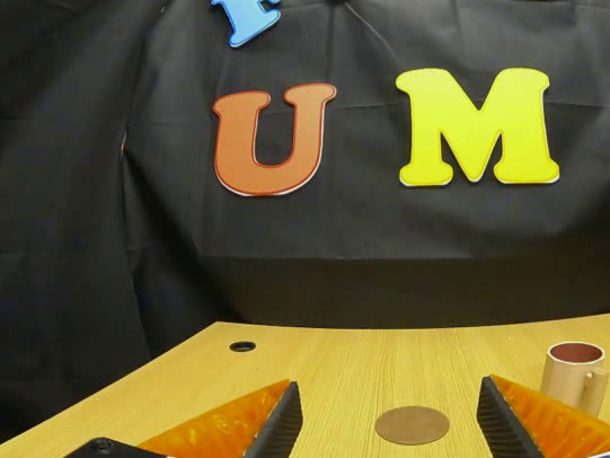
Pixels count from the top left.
Distance of the round brown coaster from the lens in mm? Not visible? Then just say "None".
361 millimeters.
Do you have the beige cup in sight?
Yes.
Give an estimate of the distance between pixel (153, 431) and pixel (513, 165). I need it in mm.
808 millimeters.
Please tell me the depth of the wooden desk near (352, 376) as seen from the camera. I need it in mm. Not visible? Then just say "None".
518 millimeters.
